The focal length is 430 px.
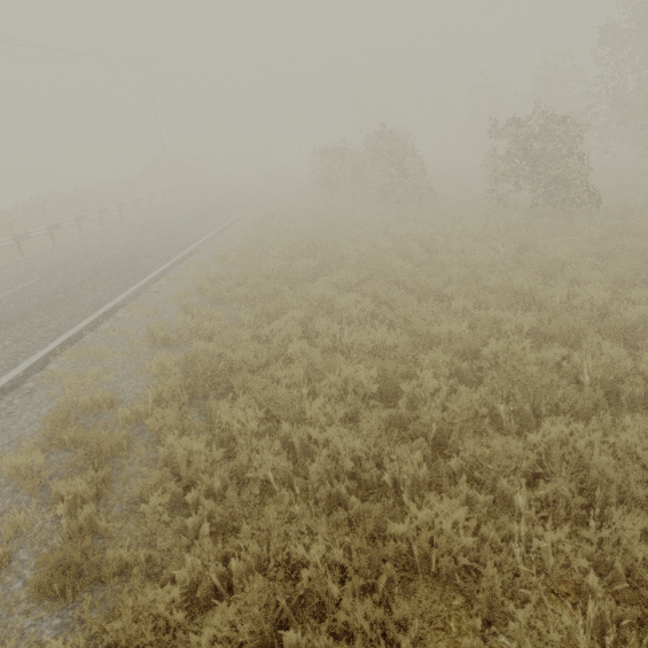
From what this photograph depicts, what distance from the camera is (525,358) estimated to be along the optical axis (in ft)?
19.7

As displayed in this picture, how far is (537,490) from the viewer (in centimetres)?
426

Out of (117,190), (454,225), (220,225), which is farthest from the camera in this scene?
(117,190)

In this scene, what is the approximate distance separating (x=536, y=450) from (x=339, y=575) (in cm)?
235

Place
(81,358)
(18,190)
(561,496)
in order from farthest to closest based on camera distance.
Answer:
(18,190) > (81,358) > (561,496)

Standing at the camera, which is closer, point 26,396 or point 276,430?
point 276,430

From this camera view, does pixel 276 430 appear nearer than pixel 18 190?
Yes

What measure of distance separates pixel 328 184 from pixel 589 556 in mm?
20245

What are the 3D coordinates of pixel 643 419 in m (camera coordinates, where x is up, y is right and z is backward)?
(-1.04, 3.56, -5.04)

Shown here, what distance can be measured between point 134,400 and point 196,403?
0.98 meters

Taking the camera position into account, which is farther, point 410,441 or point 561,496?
point 410,441

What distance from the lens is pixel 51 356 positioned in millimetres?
7801

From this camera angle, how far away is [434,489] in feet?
15.6

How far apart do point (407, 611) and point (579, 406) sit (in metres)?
3.32

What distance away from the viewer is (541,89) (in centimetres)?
3098

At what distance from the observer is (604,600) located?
3640 mm

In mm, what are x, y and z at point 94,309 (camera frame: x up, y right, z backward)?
(371, -5384, -9845)

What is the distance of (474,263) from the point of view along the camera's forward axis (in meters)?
10.1

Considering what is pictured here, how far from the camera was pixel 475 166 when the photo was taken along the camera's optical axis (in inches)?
1156

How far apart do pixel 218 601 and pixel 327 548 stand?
995 mm

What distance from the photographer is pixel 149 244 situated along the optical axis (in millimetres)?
15836

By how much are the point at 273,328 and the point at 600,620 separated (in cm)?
581

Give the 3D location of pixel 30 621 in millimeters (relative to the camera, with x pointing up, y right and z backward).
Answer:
(-2390, -2390, -3625)
